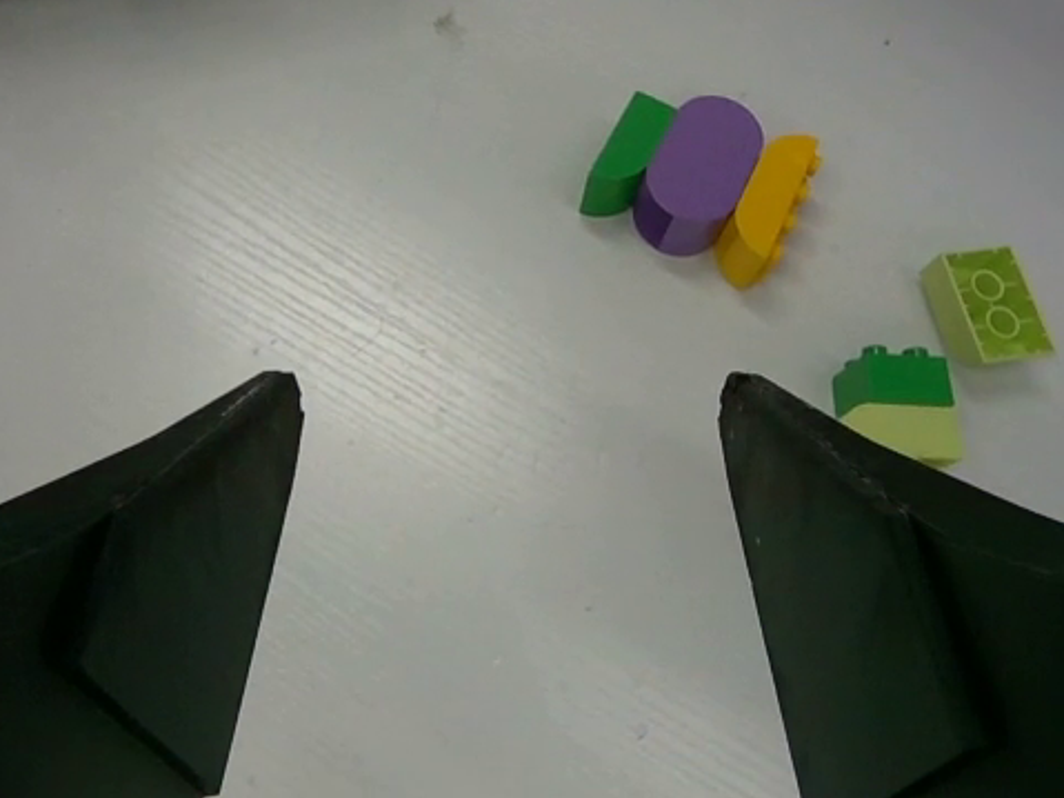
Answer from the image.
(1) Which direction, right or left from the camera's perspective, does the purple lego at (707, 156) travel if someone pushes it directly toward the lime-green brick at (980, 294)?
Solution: right
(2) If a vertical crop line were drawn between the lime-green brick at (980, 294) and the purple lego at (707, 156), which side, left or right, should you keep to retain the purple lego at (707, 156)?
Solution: left
